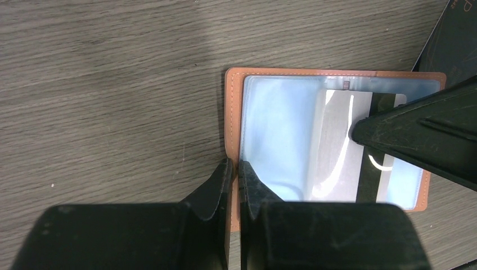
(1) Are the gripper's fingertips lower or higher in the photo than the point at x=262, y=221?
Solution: Higher
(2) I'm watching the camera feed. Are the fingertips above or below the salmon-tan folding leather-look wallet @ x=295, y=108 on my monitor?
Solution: Below
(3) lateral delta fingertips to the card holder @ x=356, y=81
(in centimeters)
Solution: right 8.1
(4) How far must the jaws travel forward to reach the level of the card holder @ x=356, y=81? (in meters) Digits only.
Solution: 0.047
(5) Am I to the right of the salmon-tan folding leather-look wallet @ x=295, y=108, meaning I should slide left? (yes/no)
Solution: No
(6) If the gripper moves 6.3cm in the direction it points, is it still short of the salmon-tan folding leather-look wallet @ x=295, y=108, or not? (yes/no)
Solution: No
